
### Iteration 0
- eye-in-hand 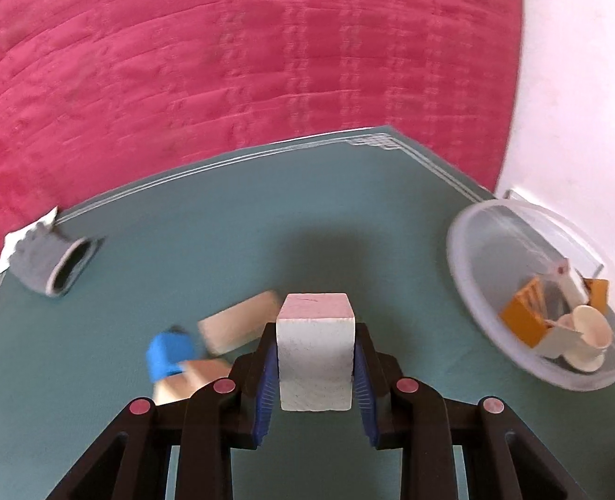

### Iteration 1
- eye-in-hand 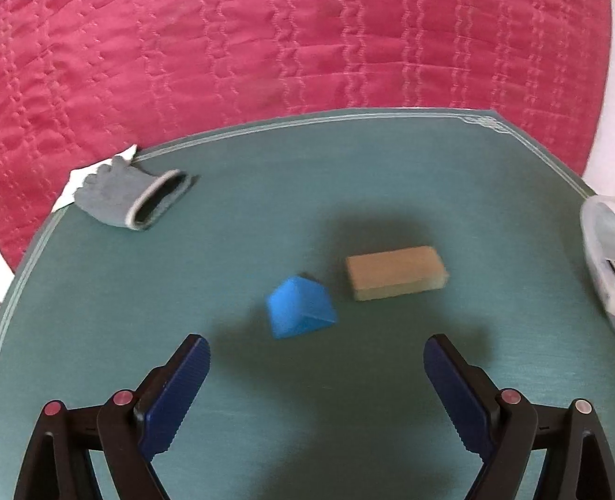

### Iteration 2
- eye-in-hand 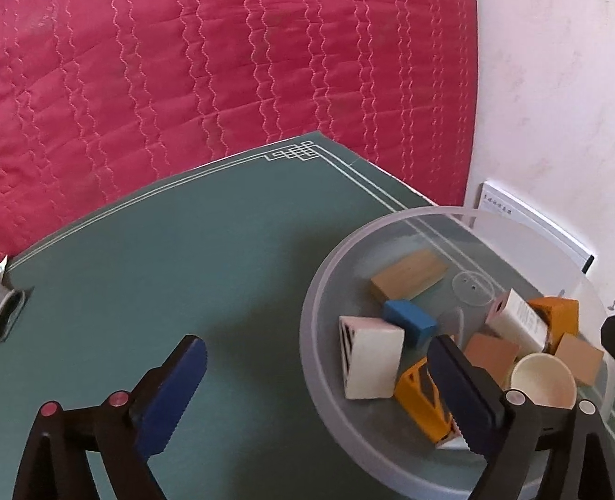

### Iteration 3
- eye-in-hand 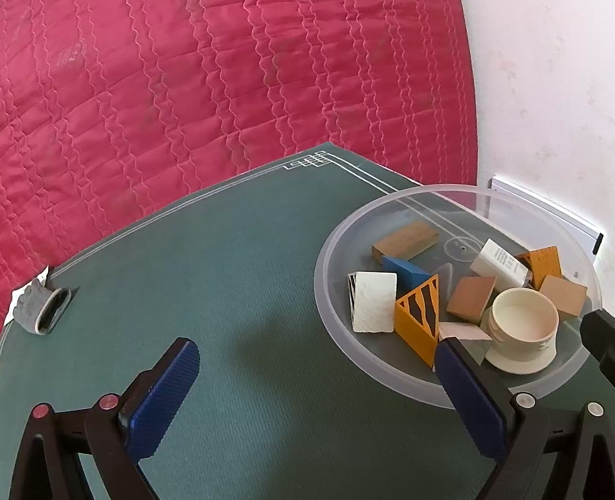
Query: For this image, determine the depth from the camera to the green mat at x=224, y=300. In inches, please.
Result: roughly 10.2in
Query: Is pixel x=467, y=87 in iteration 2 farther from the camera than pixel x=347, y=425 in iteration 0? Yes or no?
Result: yes
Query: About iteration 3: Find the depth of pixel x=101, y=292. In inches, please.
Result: roughly 12.4in
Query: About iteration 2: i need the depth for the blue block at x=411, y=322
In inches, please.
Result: roughly 6.4in
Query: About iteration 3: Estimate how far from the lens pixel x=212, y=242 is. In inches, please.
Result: roughly 13.6in
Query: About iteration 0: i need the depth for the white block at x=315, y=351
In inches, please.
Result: roughly 4.3in
